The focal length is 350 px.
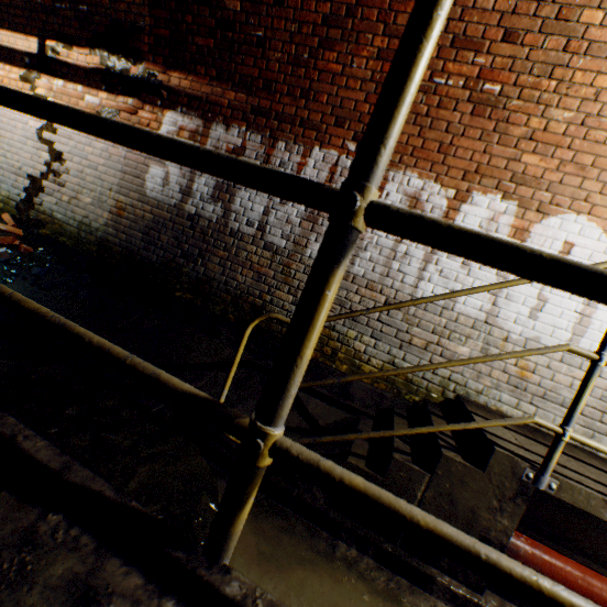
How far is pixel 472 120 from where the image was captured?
3348 mm

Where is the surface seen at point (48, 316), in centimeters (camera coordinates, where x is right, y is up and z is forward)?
(-59, -3, 79)

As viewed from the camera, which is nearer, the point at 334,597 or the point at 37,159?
the point at 334,597

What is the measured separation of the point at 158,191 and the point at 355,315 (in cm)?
335

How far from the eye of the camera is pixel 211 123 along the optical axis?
13.7ft

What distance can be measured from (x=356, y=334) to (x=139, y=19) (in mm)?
4574

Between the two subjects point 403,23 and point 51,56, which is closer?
point 403,23

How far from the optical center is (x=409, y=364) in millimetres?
3653

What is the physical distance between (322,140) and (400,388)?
9.07ft

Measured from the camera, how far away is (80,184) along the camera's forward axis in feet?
15.5

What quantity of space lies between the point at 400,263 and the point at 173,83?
11.6ft

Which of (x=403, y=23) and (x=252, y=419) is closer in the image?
(x=252, y=419)

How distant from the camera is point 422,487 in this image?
2.28 metres

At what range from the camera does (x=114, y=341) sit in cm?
357

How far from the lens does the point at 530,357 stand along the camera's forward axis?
133 inches

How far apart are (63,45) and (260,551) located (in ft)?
20.8

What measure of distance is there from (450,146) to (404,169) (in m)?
0.45

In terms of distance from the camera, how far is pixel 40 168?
489 cm

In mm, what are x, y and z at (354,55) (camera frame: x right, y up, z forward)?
(499, 2452, 3494)

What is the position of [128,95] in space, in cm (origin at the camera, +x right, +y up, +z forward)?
(-227, 269, 443)

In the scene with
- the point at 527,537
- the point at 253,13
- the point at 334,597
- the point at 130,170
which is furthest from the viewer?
the point at 130,170

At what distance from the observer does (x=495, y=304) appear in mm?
3452

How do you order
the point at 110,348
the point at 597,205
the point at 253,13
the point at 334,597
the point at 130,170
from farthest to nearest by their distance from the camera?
1. the point at 130,170
2. the point at 253,13
3. the point at 597,205
4. the point at 334,597
5. the point at 110,348
